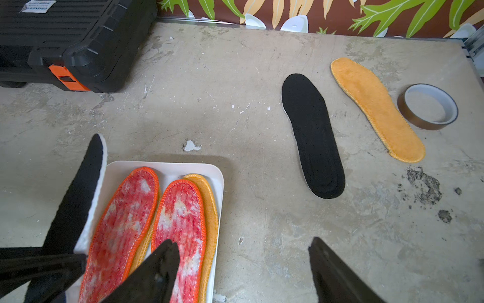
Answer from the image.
> Compute the lateral displacement of the orange insole @ (179,219) from the center of the fingertips. [metres]
0.089 metres to the left.
> Which side of the fingers is the black insole @ (303,101) on, and how far over, in metres?
0.118 metres to the right.
> How far ahead of the fingertips, in the direction they point, is the black insole @ (303,101), in metres?
0.272 metres.
> In the tool frame, what's the up-or-down component of the offset to the black insole @ (303,101) from the tool axis, in metres?
0.021 metres up.
> Is the orange insole @ (179,219) beyond where the jaws end up after a 0.3 metres advance along their pointing direction? (yes/no)
No.
